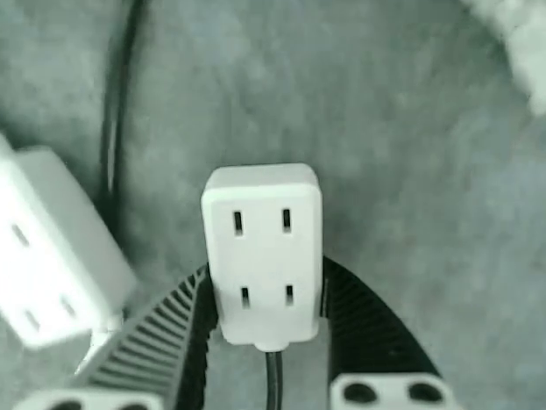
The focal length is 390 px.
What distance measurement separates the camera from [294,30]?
101mm

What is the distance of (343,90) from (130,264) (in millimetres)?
84

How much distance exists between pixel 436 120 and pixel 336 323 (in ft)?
0.21

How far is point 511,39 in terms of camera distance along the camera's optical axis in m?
0.10

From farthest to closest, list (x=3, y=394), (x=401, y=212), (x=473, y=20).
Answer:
(x=3, y=394) → (x=401, y=212) → (x=473, y=20)

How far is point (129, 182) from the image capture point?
115 millimetres

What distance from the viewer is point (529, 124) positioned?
0.11 metres

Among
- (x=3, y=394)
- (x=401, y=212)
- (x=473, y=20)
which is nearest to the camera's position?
(x=473, y=20)

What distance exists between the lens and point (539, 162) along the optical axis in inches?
4.63

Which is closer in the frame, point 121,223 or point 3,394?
point 121,223

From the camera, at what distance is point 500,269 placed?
0.13 metres

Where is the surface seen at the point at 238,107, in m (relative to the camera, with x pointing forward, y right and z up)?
(0.108, -0.009, 0.027)

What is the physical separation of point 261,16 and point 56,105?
0.06 metres

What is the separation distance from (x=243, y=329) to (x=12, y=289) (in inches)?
2.43

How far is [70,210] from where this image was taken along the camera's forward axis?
0.338 feet

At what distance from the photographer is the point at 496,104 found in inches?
4.35

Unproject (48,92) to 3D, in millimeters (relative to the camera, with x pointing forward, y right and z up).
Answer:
(105, -59, 30)

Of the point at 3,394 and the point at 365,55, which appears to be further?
the point at 3,394

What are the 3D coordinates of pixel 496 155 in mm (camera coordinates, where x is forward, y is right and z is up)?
(116, 66, 14)

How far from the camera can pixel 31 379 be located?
14.5 cm

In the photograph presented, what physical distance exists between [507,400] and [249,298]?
123 mm

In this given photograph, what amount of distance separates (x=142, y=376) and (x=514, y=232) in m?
0.12
